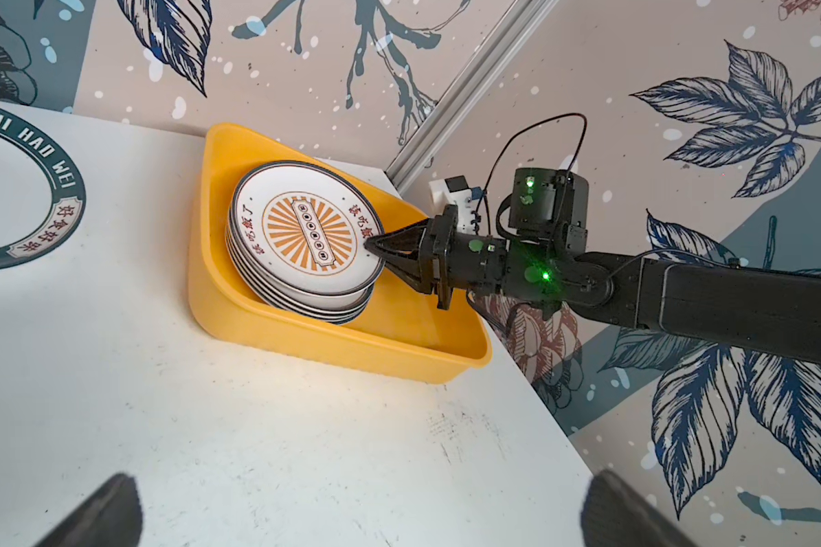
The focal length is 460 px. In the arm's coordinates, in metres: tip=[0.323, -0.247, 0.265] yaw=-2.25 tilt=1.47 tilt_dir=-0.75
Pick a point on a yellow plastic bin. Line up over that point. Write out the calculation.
Yellow plastic bin: at (345, 344)
Going straight down, the gripper lands: below the picture
Gap right in the picture ≈ 0.117 m
Gap up in the picture ≈ 0.248 m
Picture right, in the arm's axes = (cos(yaw), sin(yaw)) = (cos(-2.25), sin(-2.25)) = (-0.628, -0.778)
Picture up, in the arm's axes = (-sin(yaw), cos(yaw)) = (0.778, -0.628)
Move = gap right · picture right + gap up · picture up = 0.117 · (-0.628, -0.778) + 0.248 · (0.778, -0.628) = (0.119, -0.247) m
Target = tip + move = (0.323, -0.247) + (0.119, -0.247) = (0.442, -0.494) m
Distance to move = √(0.119² + (-0.247)²) = 0.274 m
Lined up already (within 0.02 m)? 0.274 ≥ 0.02, so no
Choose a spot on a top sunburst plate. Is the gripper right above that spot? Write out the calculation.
Top sunburst plate: at (309, 238)
Going straight down, the gripper lands: below the picture
Gap right in the picture ≈ 0.068 m
Gap up in the picture ≈ 0.369 m
Picture right, in the arm's axes = (cos(yaw), sin(yaw)) = (cos(-2.25), sin(-2.25)) = (-0.628, -0.778)
Picture up, in the arm's axes = (-sin(yaw), cos(yaw)) = (0.778, -0.628)
Move = gap right · picture right + gap up · picture up = 0.068 · (-0.628, -0.778) + 0.369 · (0.778, -0.628) = (0.244, -0.285) m
Target = tip + move = (0.323, -0.247) + (0.244, -0.285) = (0.567, -0.532) m
Distance to move = √(0.244² + (-0.285)²) = 0.375 m
Lined up (within 0.02 m)? 0.375 ≥ 0.02, so no
